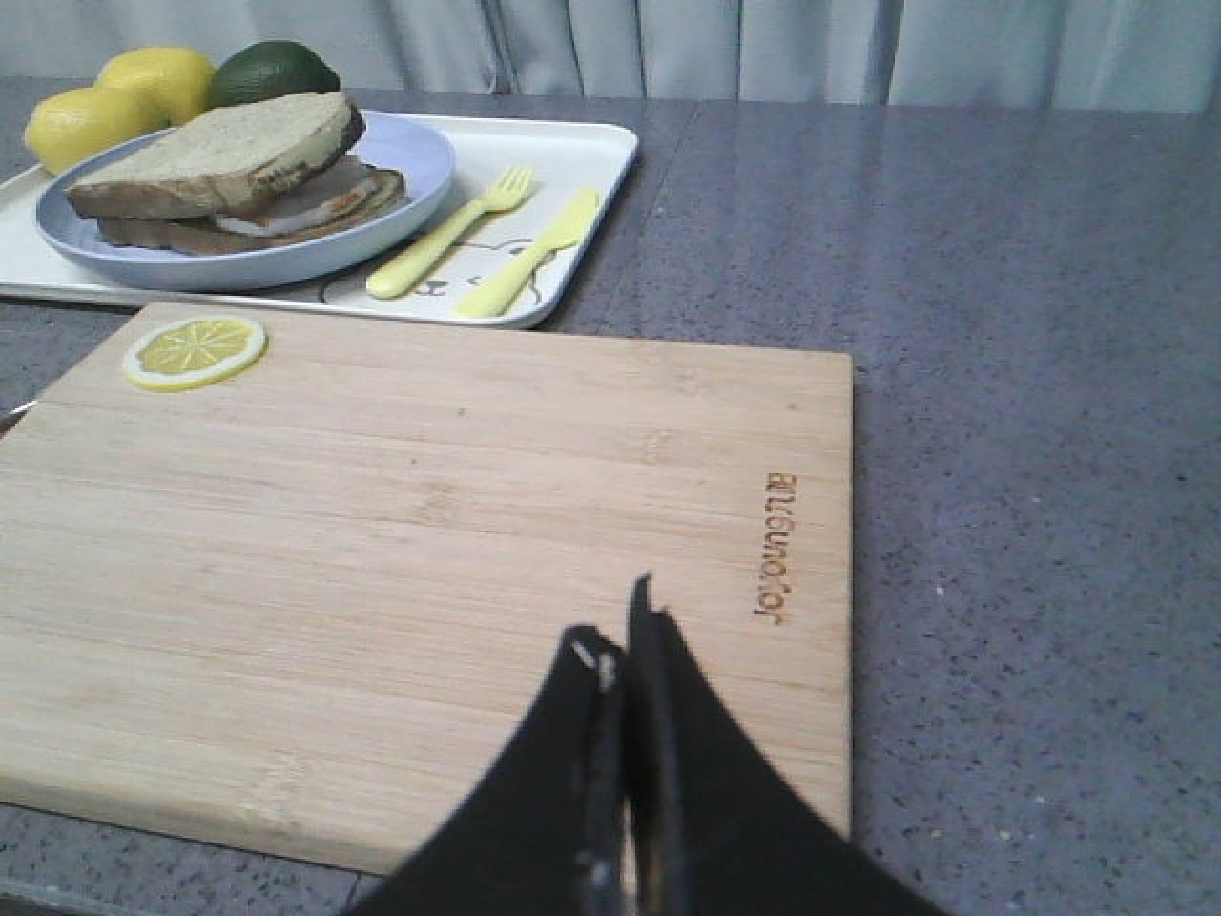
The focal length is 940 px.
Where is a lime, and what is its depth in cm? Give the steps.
Pixel: (269, 67)
Opposite edges: (213, 78), (323, 62)
Size in pixels = sqrt((323 - 213)^2 + (78 - 62)^2) = 111 px
True size: about 7.2 cm
Depth = focal length * true size / size in pixels = 940 * 7.2 / 111 = 61.0 cm
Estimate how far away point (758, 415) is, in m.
0.363
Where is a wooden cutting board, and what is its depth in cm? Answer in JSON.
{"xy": [294, 581], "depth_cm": 30.3}
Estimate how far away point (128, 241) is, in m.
0.492
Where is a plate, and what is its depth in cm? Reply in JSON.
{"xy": [395, 142], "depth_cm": 61.3}
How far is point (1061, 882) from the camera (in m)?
0.232
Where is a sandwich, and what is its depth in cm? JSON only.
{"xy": [256, 176], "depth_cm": 45.5}
